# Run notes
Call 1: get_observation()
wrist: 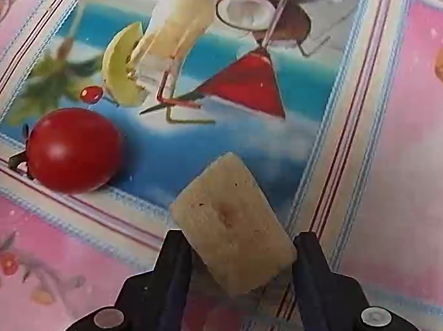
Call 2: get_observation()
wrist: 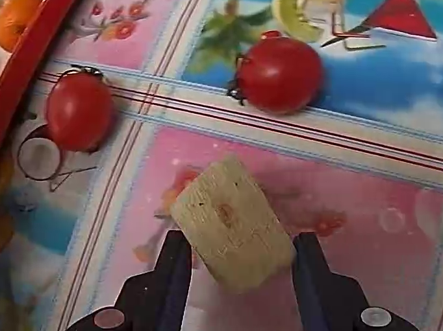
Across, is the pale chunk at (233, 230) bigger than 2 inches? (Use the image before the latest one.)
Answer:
no
